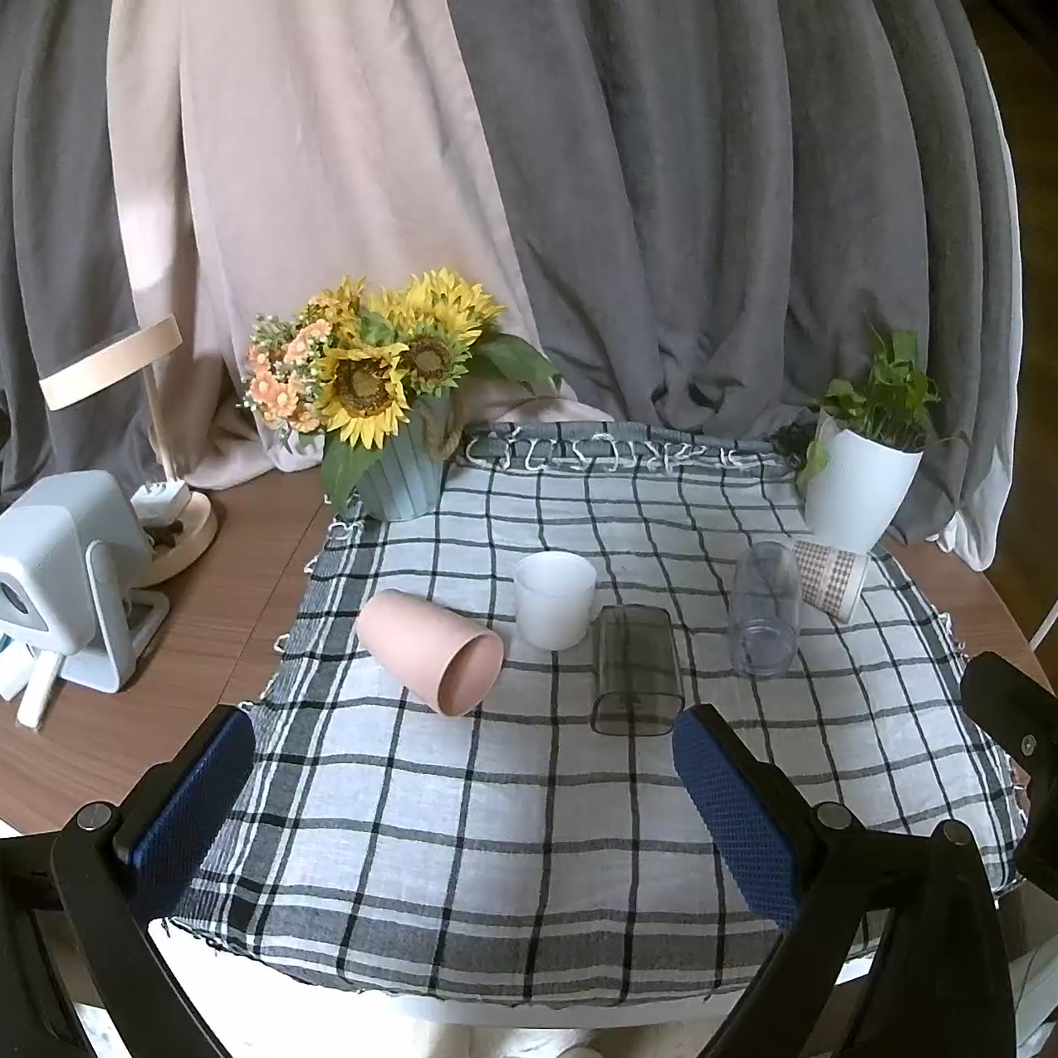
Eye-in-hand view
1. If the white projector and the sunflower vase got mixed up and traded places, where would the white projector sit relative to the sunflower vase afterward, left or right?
Right
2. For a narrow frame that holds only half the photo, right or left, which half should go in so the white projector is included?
Left
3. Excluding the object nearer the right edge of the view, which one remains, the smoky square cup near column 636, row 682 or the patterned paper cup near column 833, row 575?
The smoky square cup
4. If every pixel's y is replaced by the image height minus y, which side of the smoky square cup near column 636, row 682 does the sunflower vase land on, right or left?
Left
